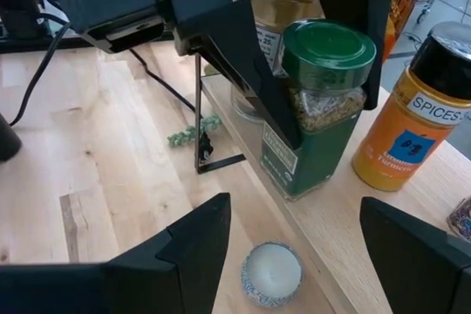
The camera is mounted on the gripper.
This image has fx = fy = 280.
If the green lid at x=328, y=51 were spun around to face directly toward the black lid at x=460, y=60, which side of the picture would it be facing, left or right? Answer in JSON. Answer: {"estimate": "right"}
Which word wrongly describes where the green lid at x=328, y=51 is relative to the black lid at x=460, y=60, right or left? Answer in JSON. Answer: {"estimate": "right"}
